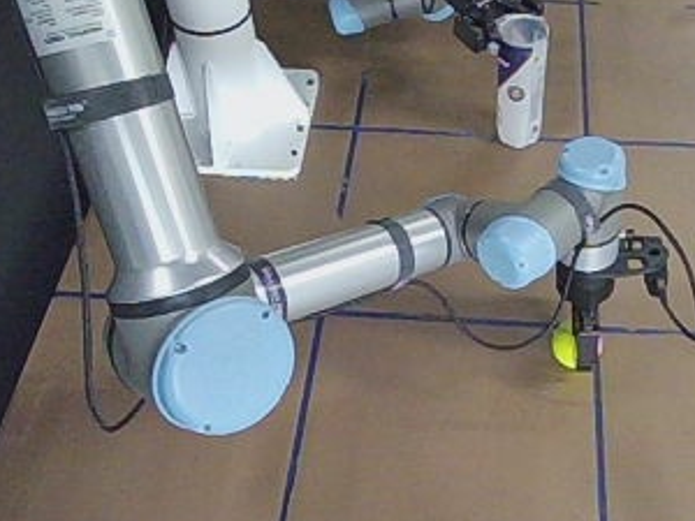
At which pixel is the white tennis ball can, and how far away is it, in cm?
(522, 35), 133.2 cm
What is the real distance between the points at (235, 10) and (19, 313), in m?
0.578
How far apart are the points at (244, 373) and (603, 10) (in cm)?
130.9
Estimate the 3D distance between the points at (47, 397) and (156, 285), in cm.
61.1
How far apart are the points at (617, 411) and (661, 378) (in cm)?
8.5
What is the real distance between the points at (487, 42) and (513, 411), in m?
0.565
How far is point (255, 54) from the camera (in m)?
1.340
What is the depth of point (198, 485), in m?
1.096
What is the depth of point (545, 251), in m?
0.908
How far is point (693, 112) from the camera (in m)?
1.514
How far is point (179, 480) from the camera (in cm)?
110.0
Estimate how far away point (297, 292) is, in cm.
87.8
